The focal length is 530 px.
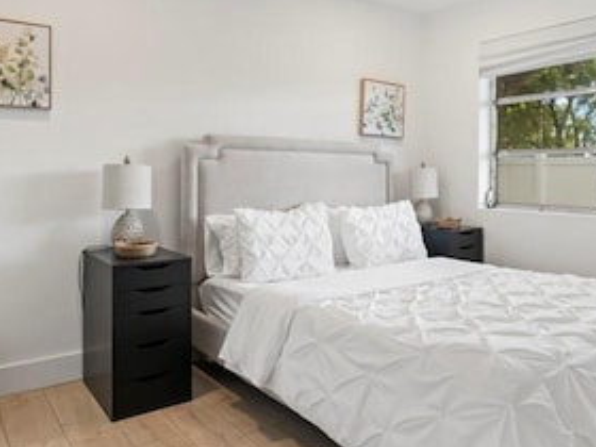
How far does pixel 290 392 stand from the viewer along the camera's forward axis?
7.62 feet

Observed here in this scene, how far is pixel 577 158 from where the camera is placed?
354cm

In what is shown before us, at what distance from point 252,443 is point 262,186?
67.2 inches

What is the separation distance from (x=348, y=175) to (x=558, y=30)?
1822mm

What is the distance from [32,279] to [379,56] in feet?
9.70

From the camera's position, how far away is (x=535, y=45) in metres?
3.59

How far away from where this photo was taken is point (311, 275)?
3192mm

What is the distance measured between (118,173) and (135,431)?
1.28 metres

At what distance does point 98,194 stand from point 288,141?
125 centimetres

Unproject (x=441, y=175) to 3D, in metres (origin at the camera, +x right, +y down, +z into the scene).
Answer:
(1.27, -0.43, 4.47)

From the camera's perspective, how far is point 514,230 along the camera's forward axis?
3855 millimetres

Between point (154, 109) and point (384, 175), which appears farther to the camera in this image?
point (384, 175)

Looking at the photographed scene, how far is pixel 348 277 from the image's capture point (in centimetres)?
309

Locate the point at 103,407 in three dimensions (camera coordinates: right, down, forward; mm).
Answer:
(-933, 902, 2866)

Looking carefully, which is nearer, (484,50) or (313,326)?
(313,326)

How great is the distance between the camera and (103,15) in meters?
3.21

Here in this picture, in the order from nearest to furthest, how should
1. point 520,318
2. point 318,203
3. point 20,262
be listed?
point 520,318 → point 20,262 → point 318,203

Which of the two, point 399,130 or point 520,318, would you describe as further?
point 399,130

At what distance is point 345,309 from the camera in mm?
2312

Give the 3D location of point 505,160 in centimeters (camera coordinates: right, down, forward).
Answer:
(170, -52, 409)

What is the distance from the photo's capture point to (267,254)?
311cm

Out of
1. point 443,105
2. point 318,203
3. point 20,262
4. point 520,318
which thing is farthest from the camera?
point 443,105

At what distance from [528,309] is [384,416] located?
852mm
